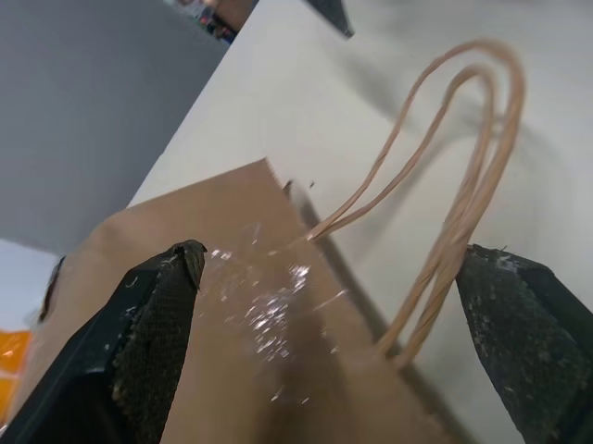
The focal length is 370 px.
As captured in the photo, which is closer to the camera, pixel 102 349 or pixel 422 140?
pixel 102 349

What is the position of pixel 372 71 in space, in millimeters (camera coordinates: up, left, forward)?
(89, -43, 213)

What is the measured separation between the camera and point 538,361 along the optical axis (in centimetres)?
6.7

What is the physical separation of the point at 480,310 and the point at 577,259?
0.127ft

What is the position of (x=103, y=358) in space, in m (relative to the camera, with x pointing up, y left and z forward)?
(-0.021, 0.030, 0.057)

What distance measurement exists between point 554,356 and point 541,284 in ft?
0.044

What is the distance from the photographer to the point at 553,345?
2.50 inches

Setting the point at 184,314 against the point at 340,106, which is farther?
the point at 340,106

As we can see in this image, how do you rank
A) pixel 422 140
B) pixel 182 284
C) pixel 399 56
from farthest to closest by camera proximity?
1. pixel 399 56
2. pixel 422 140
3. pixel 182 284

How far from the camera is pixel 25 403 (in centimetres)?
5.5

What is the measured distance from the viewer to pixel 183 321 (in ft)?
0.293

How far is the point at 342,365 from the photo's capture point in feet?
0.357

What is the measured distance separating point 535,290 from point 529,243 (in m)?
0.049

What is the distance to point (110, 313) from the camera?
0.218ft

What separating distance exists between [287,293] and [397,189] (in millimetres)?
65

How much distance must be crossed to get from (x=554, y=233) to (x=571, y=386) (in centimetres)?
6.1

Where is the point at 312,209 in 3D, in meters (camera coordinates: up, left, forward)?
(0.008, -0.008, 0.196)

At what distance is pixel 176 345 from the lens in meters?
0.083

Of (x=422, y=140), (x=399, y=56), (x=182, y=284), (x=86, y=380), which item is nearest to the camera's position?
(x=86, y=380)

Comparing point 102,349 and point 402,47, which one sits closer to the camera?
point 102,349

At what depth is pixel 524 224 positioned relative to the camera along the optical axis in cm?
11.3

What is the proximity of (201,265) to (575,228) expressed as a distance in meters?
0.107

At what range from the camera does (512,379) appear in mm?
75
